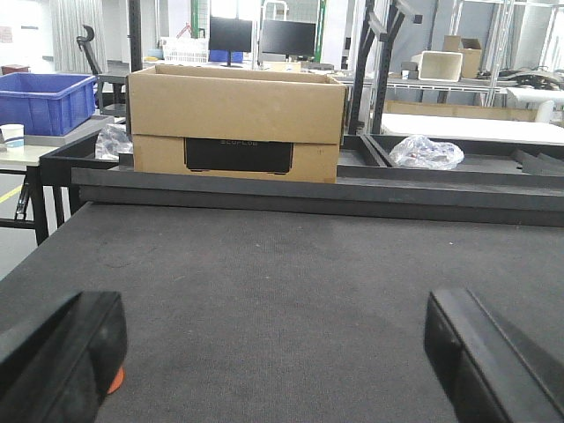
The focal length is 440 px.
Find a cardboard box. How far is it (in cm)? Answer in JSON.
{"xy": [233, 119], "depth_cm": 95.9}
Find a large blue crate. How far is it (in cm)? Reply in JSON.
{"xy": [44, 99], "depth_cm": 151.5}
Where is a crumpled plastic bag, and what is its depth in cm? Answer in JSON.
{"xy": [427, 152], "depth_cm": 177.0}
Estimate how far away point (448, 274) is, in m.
0.776
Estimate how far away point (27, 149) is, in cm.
149.1
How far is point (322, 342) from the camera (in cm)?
58.6
